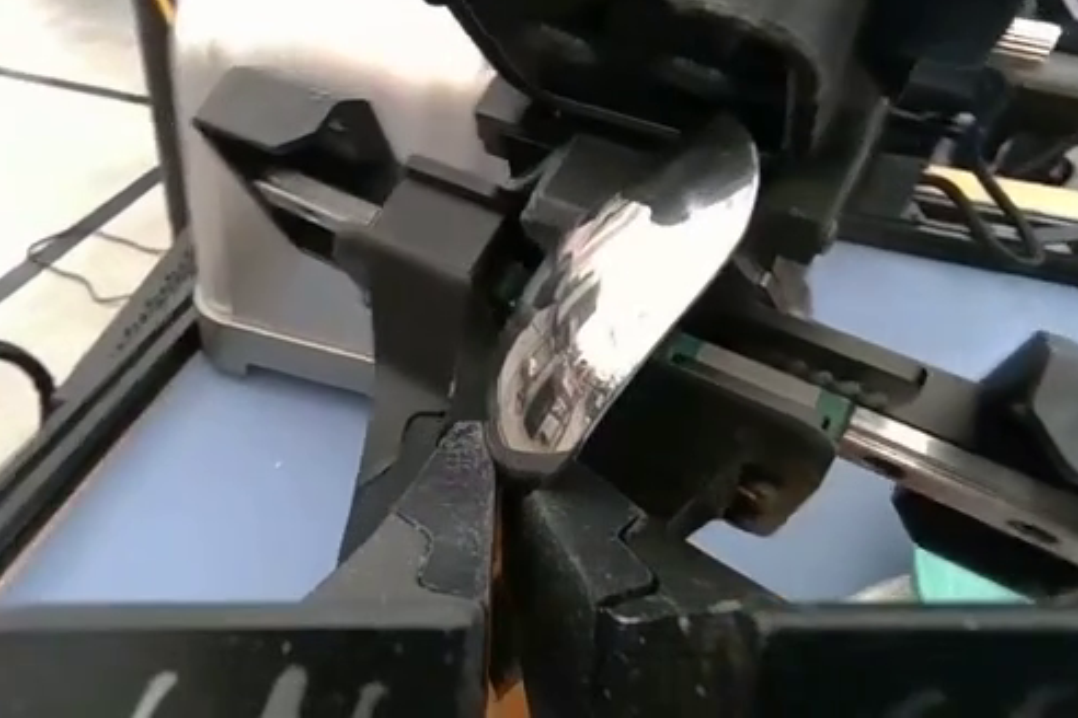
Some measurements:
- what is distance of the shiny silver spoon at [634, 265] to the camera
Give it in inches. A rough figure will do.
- about 4 inches
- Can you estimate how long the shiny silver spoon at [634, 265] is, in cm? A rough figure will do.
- about 5 centimetres
